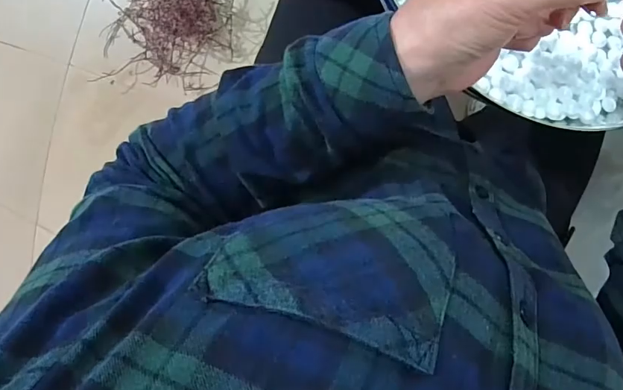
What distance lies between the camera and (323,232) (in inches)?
7.46

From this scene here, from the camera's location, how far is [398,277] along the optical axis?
170 millimetres

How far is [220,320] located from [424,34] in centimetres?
15.0

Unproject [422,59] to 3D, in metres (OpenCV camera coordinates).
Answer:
(0.051, -0.064, 0.203)

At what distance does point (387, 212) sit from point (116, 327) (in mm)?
125

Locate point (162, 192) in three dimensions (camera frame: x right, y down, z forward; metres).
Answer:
(-0.087, -0.003, 0.261)

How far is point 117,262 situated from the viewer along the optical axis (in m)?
0.19

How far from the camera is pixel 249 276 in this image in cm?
16.9

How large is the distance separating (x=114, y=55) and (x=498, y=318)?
3.601ft

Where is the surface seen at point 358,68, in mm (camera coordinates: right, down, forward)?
(23, -61, 214)

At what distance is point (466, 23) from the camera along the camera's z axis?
0.606ft

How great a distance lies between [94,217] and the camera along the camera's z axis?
0.23 meters

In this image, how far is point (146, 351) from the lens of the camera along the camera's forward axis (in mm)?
142

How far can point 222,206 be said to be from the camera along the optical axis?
27.9 centimetres

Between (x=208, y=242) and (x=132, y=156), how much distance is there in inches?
4.42

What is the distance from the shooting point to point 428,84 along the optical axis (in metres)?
0.22
